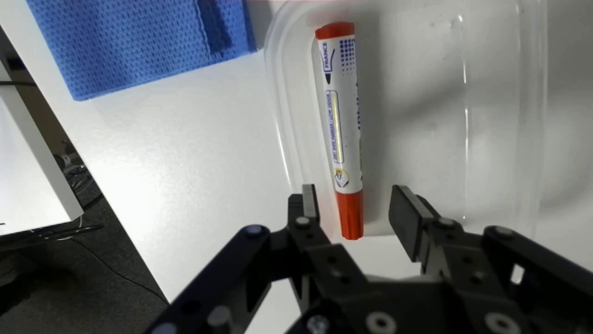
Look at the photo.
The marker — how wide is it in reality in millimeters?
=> ~19mm
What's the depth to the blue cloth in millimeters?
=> ~211mm
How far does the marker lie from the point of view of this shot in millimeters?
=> ~178mm
